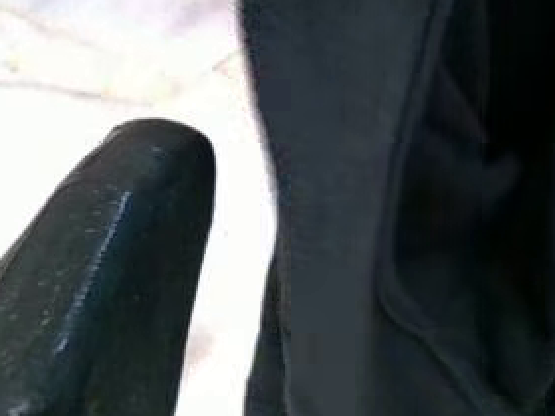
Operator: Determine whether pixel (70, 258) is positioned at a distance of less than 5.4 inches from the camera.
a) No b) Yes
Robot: b
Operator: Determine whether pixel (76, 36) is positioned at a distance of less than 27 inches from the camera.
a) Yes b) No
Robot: b
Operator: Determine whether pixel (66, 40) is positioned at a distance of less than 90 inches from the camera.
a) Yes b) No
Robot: a
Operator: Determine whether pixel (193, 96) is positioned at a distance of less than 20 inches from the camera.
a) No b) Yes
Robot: a
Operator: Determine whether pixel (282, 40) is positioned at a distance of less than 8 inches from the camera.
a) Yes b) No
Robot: a
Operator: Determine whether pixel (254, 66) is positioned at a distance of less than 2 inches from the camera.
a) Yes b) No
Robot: b
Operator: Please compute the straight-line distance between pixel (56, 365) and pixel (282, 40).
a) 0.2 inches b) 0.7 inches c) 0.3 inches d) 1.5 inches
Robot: d
